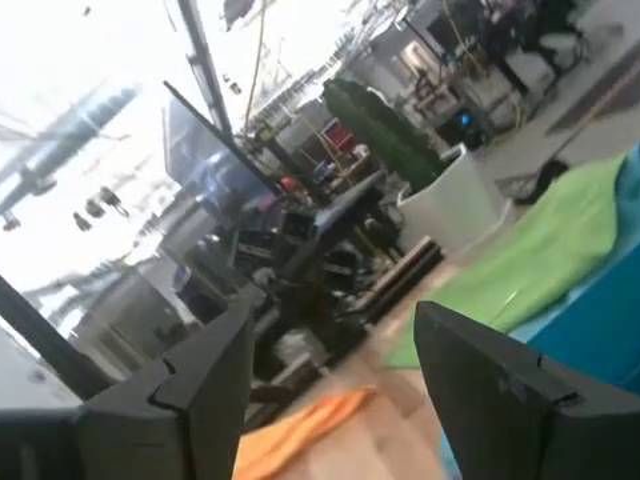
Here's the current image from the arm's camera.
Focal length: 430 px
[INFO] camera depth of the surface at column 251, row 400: 74 centimetres
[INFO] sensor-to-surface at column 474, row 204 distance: 66 centimetres
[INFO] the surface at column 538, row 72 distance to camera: 464 centimetres
